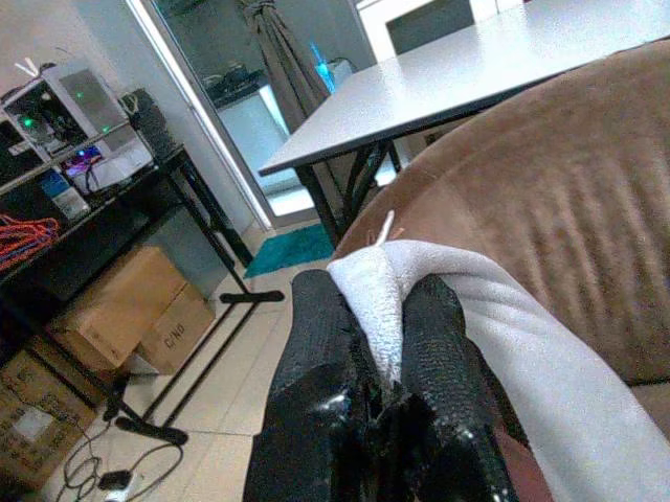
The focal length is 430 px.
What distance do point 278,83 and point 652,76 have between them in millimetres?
1411

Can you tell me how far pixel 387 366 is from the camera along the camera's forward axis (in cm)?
6.5

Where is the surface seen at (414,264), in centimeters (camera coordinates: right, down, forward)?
(1.6, 0.4, 8.8)

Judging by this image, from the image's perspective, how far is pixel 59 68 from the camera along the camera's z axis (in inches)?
57.64

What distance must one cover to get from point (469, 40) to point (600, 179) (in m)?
0.677

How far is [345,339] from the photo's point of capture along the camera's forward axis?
2.60 inches

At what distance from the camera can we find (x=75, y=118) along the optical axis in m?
1.502

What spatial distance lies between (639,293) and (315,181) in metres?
0.599

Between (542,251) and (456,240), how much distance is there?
102 mm

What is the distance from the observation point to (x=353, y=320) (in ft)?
0.234

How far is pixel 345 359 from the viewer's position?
62 millimetres

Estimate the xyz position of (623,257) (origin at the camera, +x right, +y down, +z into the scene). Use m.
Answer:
(0.330, 0.013, 0.489)

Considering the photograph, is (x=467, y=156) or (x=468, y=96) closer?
(x=467, y=156)

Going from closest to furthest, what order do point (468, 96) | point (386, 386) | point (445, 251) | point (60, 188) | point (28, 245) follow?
1. point (386, 386)
2. point (445, 251)
3. point (468, 96)
4. point (28, 245)
5. point (60, 188)

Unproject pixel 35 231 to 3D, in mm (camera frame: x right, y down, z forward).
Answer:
(-814, -40, 1150)

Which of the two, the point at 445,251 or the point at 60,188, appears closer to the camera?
the point at 445,251

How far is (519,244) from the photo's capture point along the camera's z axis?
0.512 meters

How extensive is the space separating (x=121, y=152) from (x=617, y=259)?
1.628 metres

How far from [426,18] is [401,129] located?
686 millimetres

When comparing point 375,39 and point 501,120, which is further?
point 375,39

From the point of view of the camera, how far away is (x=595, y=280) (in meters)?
0.501

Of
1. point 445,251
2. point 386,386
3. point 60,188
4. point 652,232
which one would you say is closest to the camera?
point 386,386

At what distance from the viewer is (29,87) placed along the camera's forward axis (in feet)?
4.765
